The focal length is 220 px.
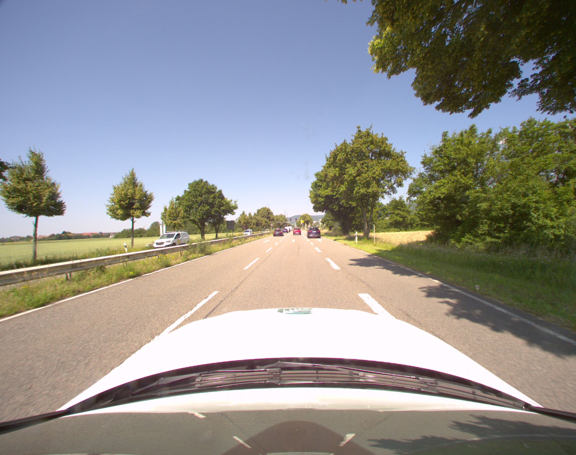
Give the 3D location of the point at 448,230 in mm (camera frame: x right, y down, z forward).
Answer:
(14138, 400, 19440)

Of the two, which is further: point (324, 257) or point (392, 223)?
point (392, 223)

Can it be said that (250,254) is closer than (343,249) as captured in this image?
Yes

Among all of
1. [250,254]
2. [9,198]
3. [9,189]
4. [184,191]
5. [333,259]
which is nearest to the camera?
[333,259]

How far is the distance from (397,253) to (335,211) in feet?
72.2

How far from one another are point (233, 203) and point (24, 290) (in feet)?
165

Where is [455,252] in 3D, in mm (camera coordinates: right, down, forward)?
(7418, 1165, 9775)

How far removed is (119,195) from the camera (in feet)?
87.3

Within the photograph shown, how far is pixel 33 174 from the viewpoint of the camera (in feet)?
58.4

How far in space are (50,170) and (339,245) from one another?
85.0 feet

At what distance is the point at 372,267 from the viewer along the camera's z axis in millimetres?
7880

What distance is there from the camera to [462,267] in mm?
7456

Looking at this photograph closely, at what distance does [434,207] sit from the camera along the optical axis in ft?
72.7

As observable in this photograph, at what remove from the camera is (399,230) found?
64.9 metres

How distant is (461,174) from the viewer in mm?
17660

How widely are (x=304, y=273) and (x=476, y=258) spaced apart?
5.79m

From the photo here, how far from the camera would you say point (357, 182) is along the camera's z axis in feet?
59.1

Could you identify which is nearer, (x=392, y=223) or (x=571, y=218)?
(x=571, y=218)

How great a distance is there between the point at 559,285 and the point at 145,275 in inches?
453

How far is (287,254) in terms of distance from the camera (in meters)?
12.2

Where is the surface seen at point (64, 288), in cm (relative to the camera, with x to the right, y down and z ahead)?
(-554, 150, 526)

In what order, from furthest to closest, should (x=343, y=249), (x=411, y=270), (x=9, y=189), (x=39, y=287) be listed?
(x=9, y=189) → (x=343, y=249) → (x=411, y=270) → (x=39, y=287)

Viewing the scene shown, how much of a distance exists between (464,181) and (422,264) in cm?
1150
